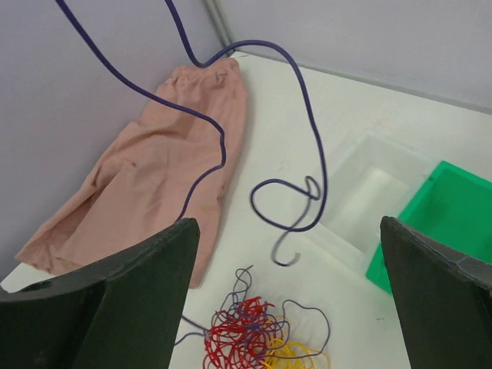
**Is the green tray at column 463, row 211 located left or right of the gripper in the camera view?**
Right

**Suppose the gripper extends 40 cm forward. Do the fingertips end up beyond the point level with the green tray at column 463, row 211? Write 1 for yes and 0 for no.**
1

